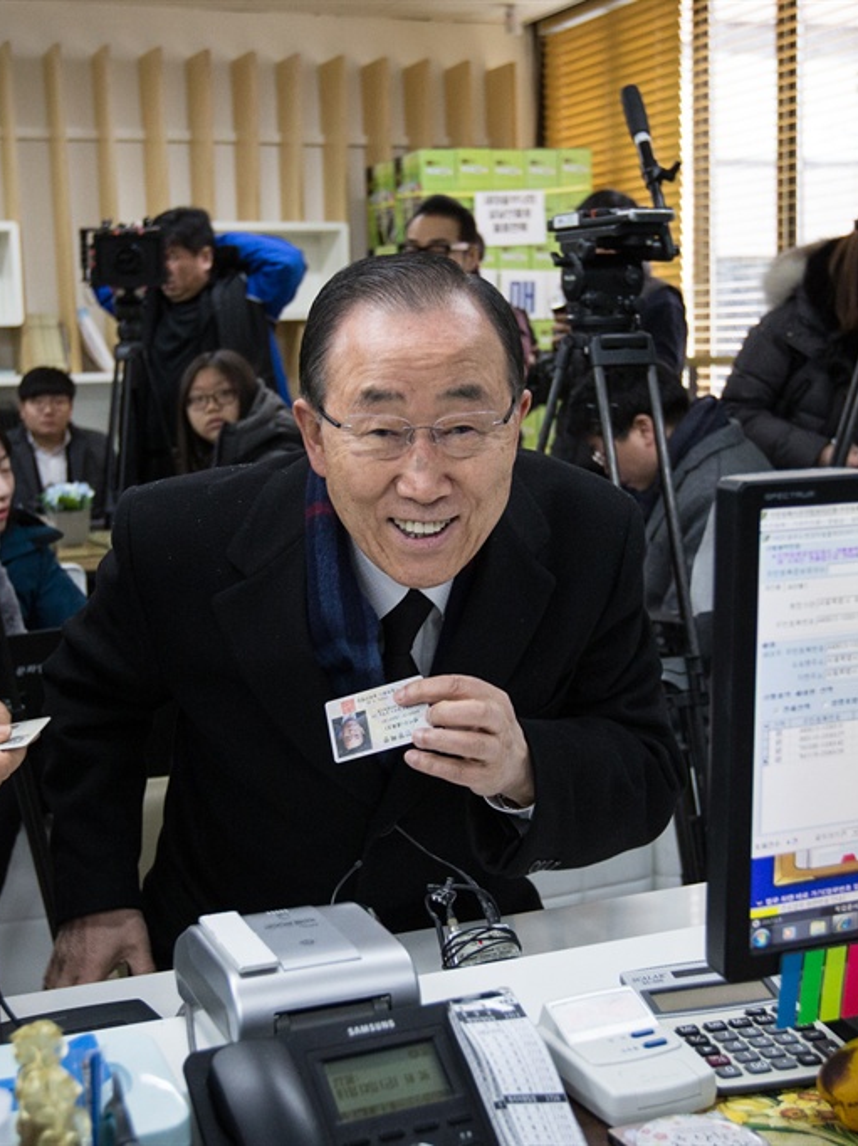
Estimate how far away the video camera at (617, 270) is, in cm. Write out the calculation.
Edges: (614, 206), (614, 334)
Physical span: about 25.7 cm
Span in pixels = 334 - 206 = 128 px
Focal length: about 1450 px
Depth = focal length * physical span / span in pixels = 1450 * 25.7 / 128 = 291.1 cm
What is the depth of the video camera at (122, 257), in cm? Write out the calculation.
Edges: (80, 257), (163, 257)
Physical span: about 28.2 cm
Span in pixels = 163 - 80 = 83 px
Depth = focal length * physical span / span in pixels = 1450 * 28.2 / 83 = 492.7 cm
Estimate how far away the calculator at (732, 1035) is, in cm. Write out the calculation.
Edges: (621, 977), (843, 1042)
Physical span: about 17.8 cm
Span in pixels = sqrt((843 - 621)^2 + (1042 - 977)^2) = 231 px
Depth = focal length * physical span / span in pixels = 1450 * 17.8 / 231 = 111.7 cm
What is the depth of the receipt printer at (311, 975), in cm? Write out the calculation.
Edges: (178, 994), (403, 946)
Physical span: about 15.9 cm
Span in pixels = sqrt((403 - 178)^2 + (994 - 946)^2) = 230 px
Depth = focal length * physical span / span in pixels = 1450 * 15.9 / 230 = 100.2 cm
